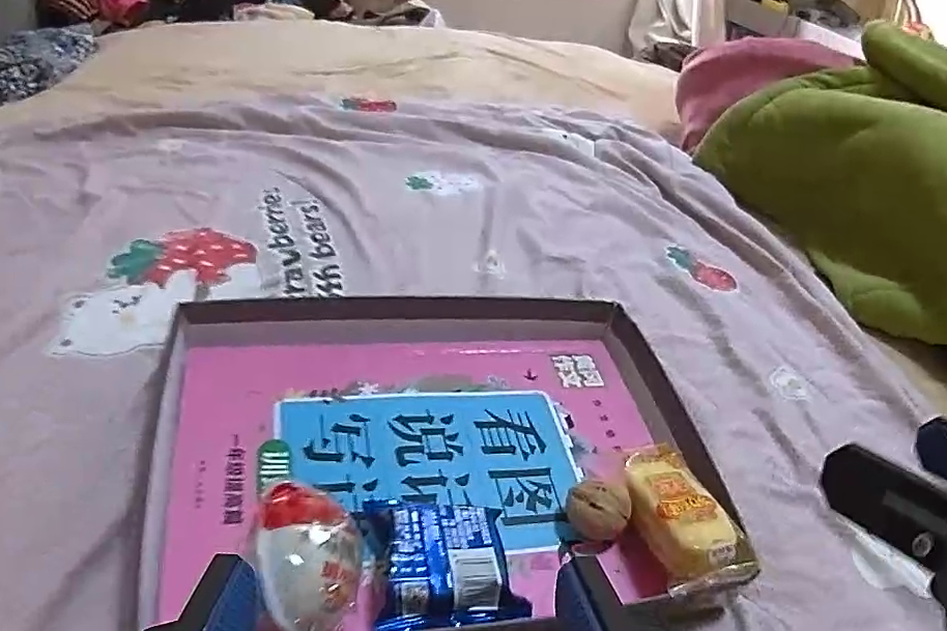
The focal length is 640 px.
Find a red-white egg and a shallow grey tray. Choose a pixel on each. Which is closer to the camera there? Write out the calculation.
Red-white egg: at (309, 557), depth ≈ 25.3 cm
Shallow grey tray: at (402, 311), depth ≈ 41.7 cm
Comparison: 25.3 < 41.7
Closer to the camera: red-white egg
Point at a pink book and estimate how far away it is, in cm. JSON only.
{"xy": [213, 439], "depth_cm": 34.7}
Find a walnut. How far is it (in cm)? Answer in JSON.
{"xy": [598, 510], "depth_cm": 31.2}
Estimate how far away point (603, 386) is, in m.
0.411
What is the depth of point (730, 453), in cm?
38.2
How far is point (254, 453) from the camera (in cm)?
34.4
